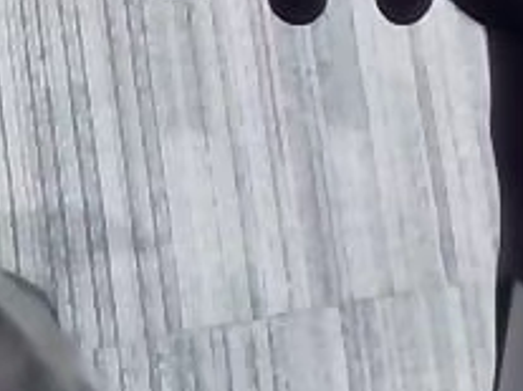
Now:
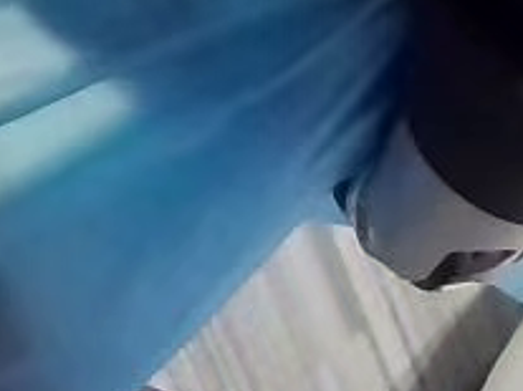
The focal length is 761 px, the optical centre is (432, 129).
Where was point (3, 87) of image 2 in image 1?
out of view
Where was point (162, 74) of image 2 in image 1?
out of view
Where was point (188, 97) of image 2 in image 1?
out of view
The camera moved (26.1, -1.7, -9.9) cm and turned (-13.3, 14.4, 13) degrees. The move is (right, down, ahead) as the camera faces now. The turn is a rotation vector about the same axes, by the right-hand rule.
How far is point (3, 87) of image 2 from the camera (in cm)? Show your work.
In image 1: out of view, so can't triangulate
Depth by eye ≈ 8.1 cm
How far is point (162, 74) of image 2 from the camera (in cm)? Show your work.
In image 1: out of view, so can't triangulate
Depth by eye ≈ 8.5 cm
